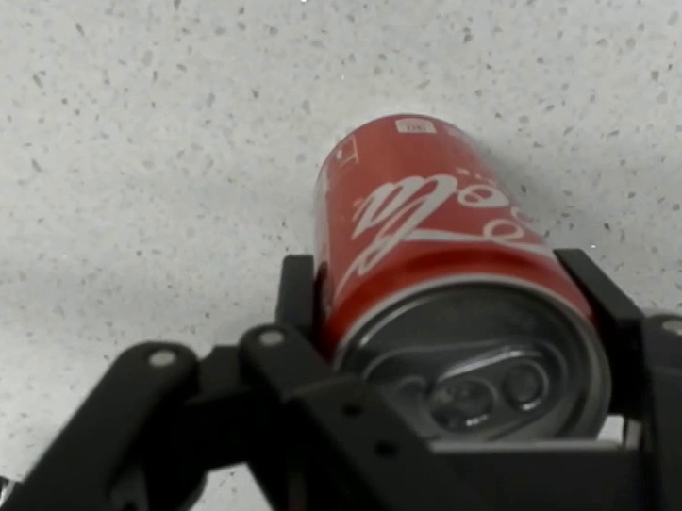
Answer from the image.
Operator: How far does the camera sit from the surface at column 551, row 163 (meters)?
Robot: 0.221 m
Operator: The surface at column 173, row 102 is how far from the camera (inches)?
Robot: 8.3 in
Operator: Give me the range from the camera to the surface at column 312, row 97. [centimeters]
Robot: 21.0 cm
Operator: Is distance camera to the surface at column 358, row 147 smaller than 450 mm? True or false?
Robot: true
